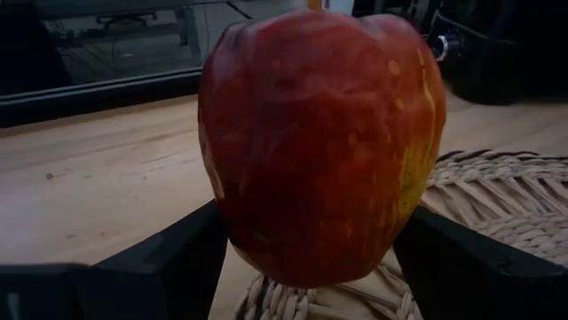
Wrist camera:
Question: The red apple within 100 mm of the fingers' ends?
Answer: Yes

